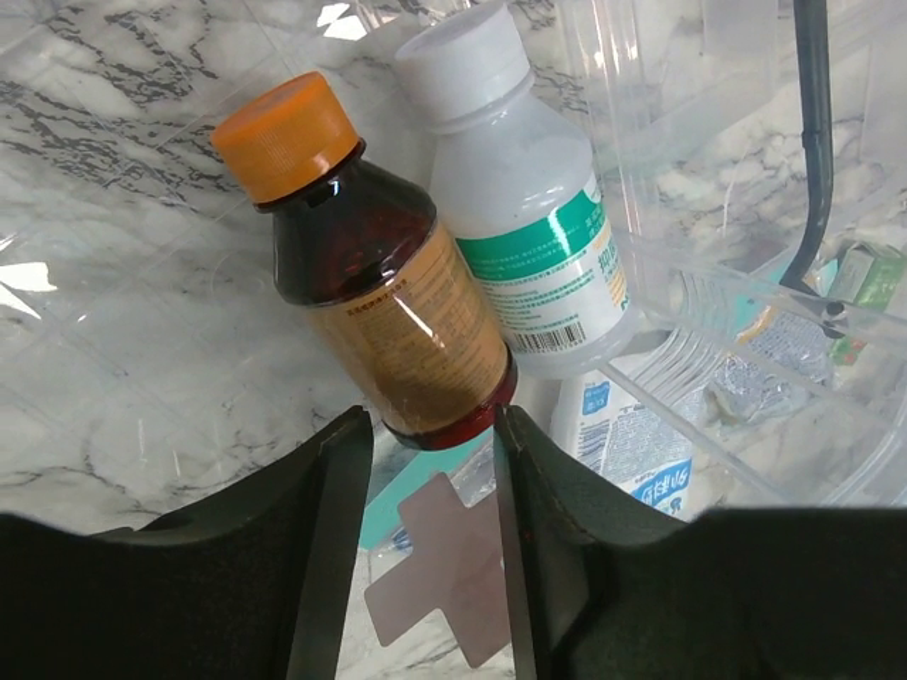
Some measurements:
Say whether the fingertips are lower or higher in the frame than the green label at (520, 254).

Lower

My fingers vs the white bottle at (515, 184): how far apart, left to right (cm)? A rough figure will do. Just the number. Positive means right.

+2

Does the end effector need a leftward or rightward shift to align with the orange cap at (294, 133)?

left

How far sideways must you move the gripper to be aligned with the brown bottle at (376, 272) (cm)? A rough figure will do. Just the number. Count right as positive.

-1

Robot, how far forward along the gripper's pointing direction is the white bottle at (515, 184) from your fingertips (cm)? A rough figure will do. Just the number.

3

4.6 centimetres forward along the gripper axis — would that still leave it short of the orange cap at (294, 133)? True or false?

False

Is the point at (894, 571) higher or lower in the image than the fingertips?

Lower

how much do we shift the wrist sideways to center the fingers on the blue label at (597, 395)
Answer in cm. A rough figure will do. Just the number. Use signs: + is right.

+6

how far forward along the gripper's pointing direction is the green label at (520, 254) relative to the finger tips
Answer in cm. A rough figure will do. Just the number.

3

